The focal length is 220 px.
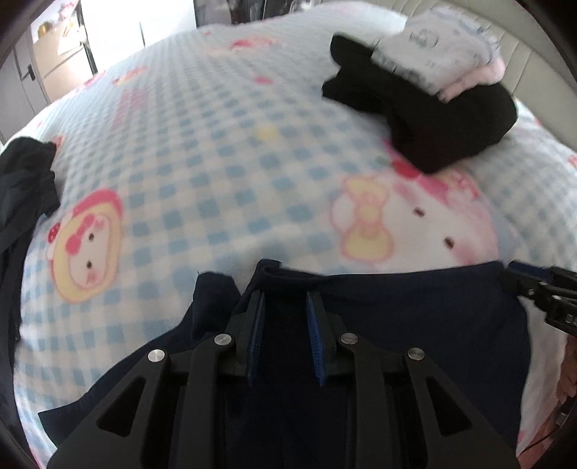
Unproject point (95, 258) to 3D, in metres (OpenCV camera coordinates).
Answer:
(-0.154, 0.016, 0.133)

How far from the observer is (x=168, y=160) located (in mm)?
184

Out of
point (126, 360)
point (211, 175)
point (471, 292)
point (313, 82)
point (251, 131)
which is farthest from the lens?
point (313, 82)

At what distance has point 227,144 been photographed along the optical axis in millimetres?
191

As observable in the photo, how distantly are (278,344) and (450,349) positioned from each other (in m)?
0.113

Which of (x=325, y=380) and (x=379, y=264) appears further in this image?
(x=379, y=264)

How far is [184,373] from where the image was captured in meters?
0.062

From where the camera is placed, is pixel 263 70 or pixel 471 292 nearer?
pixel 471 292

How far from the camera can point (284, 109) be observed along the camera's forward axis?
0.692 feet

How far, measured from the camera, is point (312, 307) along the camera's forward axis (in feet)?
0.330

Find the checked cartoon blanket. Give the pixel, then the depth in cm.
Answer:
(216, 144), 19.1 cm

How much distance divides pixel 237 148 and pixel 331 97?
0.157m

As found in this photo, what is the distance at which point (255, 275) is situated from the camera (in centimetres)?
12.1

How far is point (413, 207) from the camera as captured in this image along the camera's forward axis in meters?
0.163

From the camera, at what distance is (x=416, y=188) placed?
6.89 inches

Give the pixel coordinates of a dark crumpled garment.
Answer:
[22,188]

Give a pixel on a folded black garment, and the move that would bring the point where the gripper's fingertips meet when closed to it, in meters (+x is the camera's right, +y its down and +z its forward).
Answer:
(433,108), offset (0.153, -0.168, 0.028)

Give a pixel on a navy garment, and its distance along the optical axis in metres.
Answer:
(415, 325), 0.113 metres

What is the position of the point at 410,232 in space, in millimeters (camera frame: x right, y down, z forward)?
(97, -5, 150)

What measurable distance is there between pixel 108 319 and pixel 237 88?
0.970 ft

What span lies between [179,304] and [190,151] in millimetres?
144
